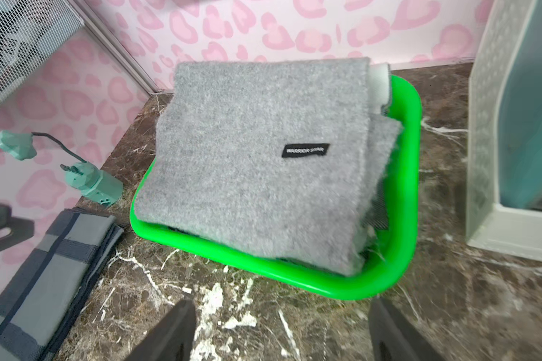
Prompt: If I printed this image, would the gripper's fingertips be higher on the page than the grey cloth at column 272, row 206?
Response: No.

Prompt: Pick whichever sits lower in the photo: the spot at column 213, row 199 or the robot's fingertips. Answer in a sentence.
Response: The robot's fingertips are lower in the photo.

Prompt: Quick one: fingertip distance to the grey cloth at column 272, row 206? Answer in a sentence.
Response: Right now, the grey cloth at column 272, row 206 is 14.5 cm from the gripper tips.

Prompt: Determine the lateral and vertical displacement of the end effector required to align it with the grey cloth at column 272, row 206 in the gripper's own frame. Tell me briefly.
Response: Move the gripper 0.8 cm left and 4.3 cm down.

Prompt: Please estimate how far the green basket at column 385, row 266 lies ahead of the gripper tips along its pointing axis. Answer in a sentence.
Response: The approach-axis offset between the TCP and the green basket at column 385, row 266 is 9.1 cm.

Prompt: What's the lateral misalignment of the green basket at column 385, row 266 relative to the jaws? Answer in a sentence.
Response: The lateral move that lines the hand up with the green basket at column 385, row 266 is 9.0 cm right.

